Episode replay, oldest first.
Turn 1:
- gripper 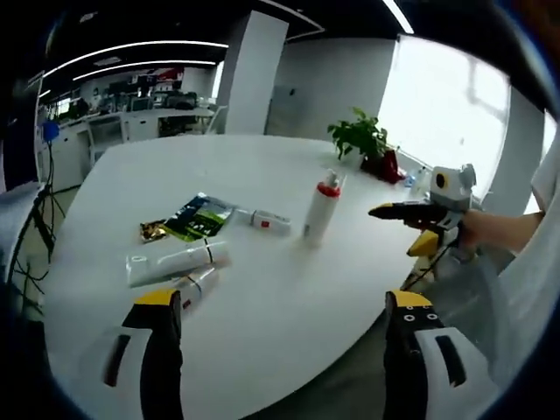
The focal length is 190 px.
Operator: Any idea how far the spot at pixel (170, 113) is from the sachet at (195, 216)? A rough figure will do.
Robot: They're about 243 cm apart.
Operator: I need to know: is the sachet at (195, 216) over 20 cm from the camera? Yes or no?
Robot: Yes.
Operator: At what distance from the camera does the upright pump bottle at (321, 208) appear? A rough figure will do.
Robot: The upright pump bottle at (321, 208) sits about 34 cm away.
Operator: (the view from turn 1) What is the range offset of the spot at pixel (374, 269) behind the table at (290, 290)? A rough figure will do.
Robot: It's 7 cm deeper.
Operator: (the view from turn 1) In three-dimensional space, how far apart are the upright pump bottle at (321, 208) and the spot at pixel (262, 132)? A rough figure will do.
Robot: Just about 307 cm.
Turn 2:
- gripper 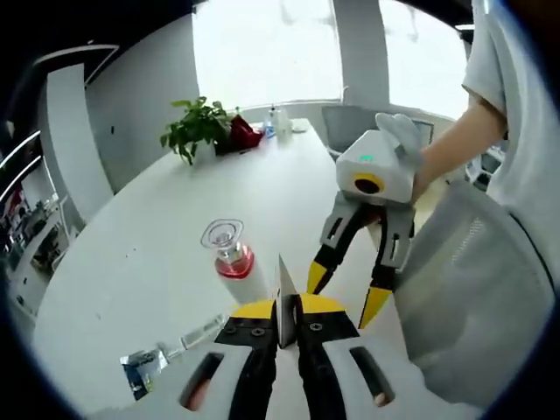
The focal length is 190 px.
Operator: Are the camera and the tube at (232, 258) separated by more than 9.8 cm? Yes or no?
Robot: Yes.
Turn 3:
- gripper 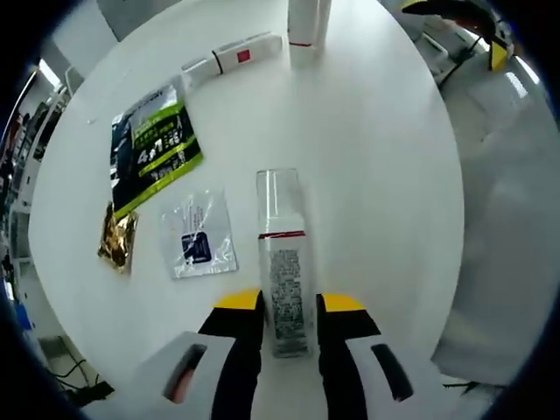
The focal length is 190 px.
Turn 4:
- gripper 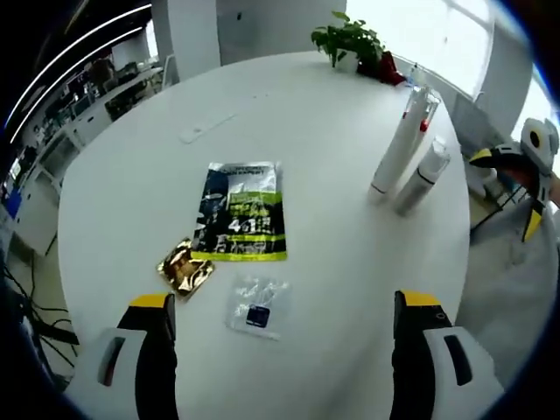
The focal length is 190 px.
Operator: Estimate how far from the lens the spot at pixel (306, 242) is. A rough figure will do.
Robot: The camera is 22 cm from the spot at pixel (306, 242).
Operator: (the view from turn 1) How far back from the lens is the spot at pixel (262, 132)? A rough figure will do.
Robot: Somewhere near 305 cm.
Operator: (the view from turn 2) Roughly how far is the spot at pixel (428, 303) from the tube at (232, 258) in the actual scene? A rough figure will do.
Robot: Approximately 28 cm.
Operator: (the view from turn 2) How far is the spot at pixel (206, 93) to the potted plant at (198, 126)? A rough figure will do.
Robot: Approximately 168 cm.
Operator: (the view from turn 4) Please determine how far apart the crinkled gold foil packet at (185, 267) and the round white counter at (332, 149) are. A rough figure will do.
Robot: Around 31 cm, point to point.
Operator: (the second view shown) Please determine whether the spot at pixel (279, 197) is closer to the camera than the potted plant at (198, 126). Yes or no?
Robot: Yes.
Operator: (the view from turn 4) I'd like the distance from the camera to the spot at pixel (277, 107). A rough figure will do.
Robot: Roughly 42 cm.
